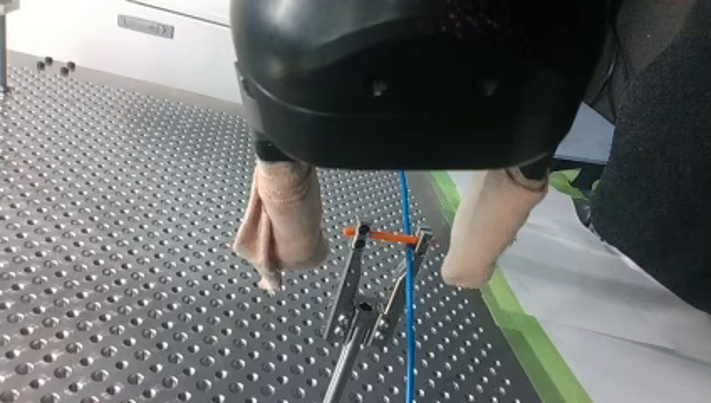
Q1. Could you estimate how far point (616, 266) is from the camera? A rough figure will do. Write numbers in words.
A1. twenty-seven inches

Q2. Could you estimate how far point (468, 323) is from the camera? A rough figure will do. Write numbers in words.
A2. eighteen inches

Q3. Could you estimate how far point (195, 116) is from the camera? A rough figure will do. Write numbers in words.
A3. twenty-eight inches

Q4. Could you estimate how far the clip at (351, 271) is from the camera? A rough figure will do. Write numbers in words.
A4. eight inches

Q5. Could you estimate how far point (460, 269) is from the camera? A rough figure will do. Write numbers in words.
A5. six inches

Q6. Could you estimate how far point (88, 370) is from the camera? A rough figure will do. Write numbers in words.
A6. twelve inches

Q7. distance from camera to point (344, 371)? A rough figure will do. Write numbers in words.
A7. ten inches

